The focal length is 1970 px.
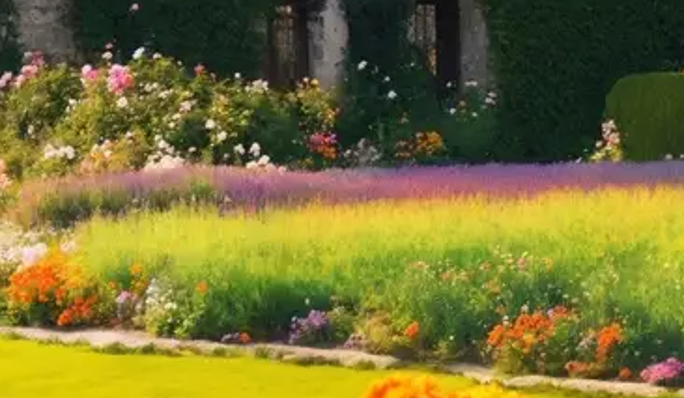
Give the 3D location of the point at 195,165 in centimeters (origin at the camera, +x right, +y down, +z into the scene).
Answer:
(-130, -30, 1767)

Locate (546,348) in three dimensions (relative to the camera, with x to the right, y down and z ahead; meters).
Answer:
(0.97, 0.71, 9.36)

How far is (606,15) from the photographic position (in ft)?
84.4

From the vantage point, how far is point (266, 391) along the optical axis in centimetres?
914

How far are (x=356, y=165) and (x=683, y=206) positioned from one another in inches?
408

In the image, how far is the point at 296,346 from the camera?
34.0 feet

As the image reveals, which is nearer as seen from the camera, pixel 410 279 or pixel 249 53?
pixel 410 279

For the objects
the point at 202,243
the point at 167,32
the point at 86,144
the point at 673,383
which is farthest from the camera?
the point at 167,32

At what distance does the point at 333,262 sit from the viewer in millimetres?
11086

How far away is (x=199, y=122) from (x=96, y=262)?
7.59 meters

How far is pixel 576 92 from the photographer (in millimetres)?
25753

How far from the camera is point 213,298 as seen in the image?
434 inches

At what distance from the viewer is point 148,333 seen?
11161 millimetres

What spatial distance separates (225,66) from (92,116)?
5.18 metres

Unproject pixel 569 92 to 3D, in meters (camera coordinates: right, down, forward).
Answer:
(2.98, -1.40, 25.75)

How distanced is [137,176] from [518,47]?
34.4ft

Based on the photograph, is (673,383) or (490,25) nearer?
(673,383)

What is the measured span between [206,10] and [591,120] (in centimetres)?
525

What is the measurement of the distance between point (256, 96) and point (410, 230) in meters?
8.98

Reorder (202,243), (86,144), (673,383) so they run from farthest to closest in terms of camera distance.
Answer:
(86,144)
(202,243)
(673,383)

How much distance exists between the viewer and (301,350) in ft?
33.4

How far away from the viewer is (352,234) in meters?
12.0
